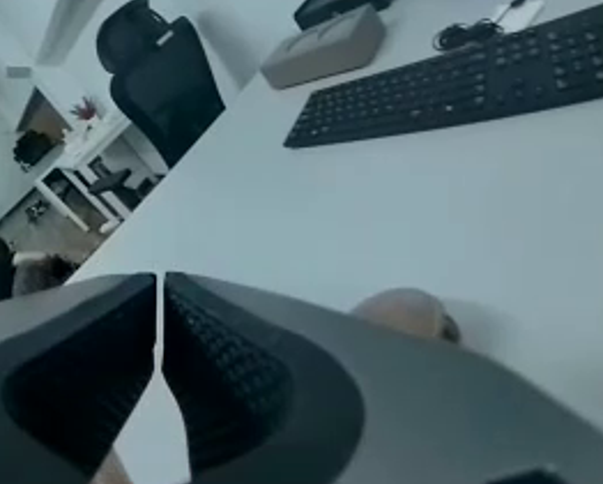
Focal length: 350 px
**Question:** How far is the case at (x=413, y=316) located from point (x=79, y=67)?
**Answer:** 266.6 cm.

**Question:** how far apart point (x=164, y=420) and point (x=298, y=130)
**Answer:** 42.7 cm.

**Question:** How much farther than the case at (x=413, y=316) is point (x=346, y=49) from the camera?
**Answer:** 33.5 cm.

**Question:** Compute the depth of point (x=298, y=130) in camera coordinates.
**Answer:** 54.7 cm.

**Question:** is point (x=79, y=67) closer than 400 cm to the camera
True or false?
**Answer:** True.

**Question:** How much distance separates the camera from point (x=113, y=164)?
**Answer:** 264.2 cm.

